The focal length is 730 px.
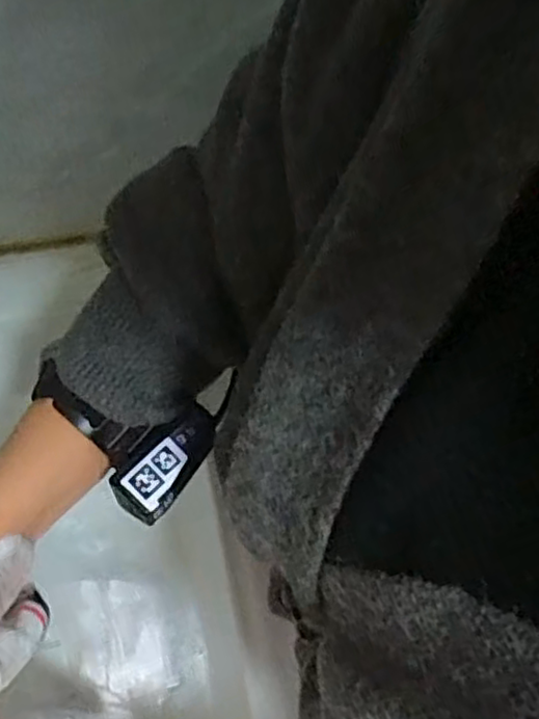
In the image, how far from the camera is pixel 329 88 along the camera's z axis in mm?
269

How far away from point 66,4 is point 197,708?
19.52 inches

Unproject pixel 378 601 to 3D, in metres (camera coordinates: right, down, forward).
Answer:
(0.038, 0.088, 0.260)

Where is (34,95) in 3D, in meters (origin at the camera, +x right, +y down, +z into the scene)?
(-0.164, -0.178, 0.506)

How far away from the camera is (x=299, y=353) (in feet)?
0.892

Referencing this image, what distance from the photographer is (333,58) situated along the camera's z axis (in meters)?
0.265

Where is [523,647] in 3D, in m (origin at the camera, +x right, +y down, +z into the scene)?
(0.071, 0.084, 0.210)

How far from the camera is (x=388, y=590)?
0.839 ft

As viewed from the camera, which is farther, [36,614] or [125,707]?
[125,707]

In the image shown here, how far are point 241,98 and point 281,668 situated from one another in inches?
14.63

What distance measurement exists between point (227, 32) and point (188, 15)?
3.1cm

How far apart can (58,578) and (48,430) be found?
9.74 inches

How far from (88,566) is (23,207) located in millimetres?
305

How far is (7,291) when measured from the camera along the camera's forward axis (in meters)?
0.622

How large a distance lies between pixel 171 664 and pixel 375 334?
16.25 inches

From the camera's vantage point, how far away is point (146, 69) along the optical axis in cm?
51.0

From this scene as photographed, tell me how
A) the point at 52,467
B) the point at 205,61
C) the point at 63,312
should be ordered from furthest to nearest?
the point at 63,312 > the point at 205,61 > the point at 52,467

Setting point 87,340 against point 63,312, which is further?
point 63,312

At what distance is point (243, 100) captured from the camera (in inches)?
12.46

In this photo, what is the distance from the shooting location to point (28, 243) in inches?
24.70

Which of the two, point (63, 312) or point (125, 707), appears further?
point (63, 312)

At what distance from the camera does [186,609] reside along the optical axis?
0.584 metres

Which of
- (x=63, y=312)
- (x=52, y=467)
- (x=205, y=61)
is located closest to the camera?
(x=52, y=467)
